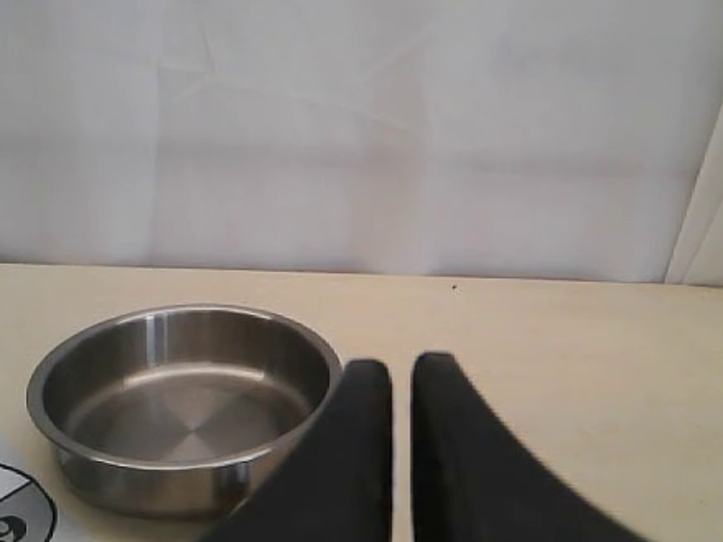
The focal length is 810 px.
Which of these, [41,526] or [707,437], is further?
[707,437]

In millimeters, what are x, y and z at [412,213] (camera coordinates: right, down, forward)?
(46, -52, 730)

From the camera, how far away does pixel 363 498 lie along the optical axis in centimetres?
7.8

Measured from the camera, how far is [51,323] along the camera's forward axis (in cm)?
63.0

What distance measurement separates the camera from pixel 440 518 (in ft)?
0.28

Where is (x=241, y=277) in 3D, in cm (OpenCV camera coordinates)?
(-10.7, 0.6, 72.5)

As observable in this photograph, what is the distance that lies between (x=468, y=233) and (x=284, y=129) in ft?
0.63

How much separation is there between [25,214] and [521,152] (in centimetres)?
43.8

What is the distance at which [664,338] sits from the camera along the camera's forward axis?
2.184ft

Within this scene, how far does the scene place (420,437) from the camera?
0.10 metres

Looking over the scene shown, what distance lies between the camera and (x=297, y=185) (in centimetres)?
71.3

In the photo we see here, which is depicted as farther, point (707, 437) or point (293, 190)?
point (293, 190)

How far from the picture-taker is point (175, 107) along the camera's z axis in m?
0.68

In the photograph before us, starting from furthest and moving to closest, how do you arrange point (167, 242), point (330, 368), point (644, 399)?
point (167, 242)
point (644, 399)
point (330, 368)

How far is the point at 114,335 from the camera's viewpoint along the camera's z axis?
544mm

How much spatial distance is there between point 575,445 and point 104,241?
44.2 centimetres

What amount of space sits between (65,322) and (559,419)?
1.230 ft

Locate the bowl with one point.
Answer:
(158,481)
